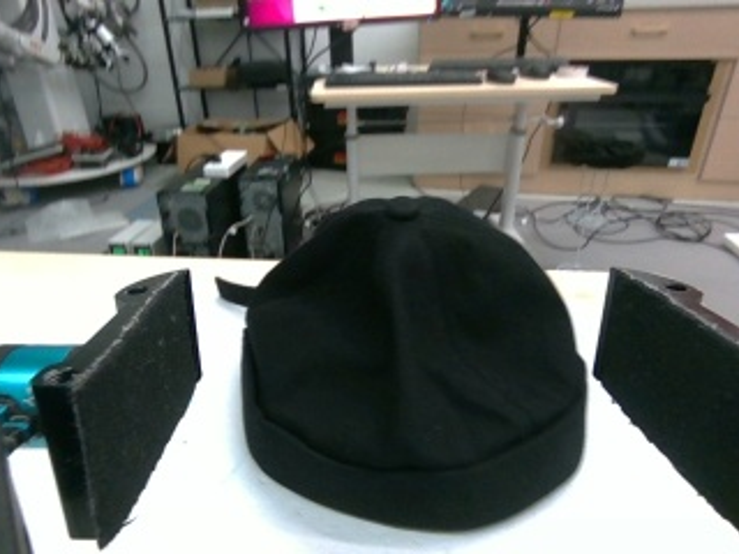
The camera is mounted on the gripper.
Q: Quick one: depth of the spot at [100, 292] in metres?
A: 0.39 m
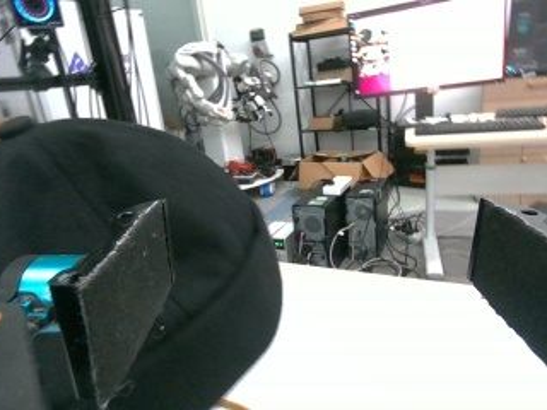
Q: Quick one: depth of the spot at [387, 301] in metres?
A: 0.45 m
